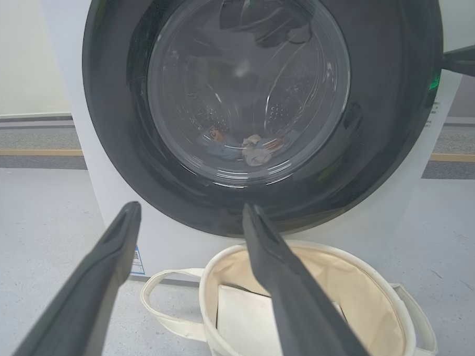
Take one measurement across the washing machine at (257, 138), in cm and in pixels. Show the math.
True size ≈ 57.4 cm
Opposite edges: (79, 138), (436, 138)
Size in the image = 436 − 79 = 357 px
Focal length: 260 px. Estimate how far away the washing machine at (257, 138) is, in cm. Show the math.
Depth = focal length × true size ÷ size in the image = 260 × 57.4 ÷ 357 = 41.8 cm
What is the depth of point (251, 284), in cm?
51.3
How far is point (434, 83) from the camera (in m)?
0.30
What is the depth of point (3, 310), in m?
0.64
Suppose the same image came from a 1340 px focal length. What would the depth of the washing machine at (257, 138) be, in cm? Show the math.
Depth = focal length × true size ÷ size in the image = 1340 × 57.4 ÷ 357 = 215.5 cm
